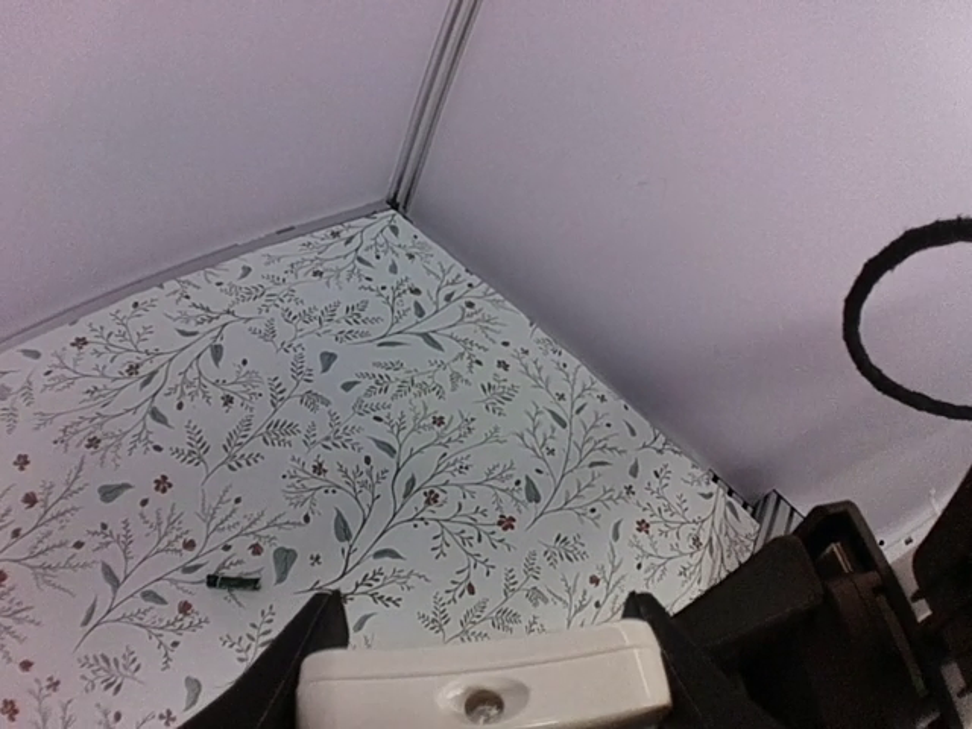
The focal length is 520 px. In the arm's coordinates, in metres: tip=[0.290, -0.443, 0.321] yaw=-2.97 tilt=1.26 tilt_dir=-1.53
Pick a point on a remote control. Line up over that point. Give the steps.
Remote control: at (234, 582)
Spot straight below the gripper: (325, 723)
Gap right in the image ≈ -0.085 m
Gap up in the image ≈ 0.095 m
Image right, in the arm's axes = (cos(yaw), sin(yaw)) = (cos(-2.97), sin(-2.97)) = (-0.985, -0.171)
Image up, in the arm's axes = (-sin(yaw), cos(yaw)) = (0.171, -0.985)
Move = gap right × image right + gap up × image up = -0.085 × (-0.985, -0.171) + 0.095 × (0.171, -0.985) = (0.100, -0.079) m
Goal = tip + move = (0.290, -0.443) + (0.100, -0.079) = (0.390, -0.522) m
Length of the move = √(0.100² + (-0.079)²) = 0.127 m
Lined up already (within 0.02 m)? 0.127 ≥ 0.02, so no
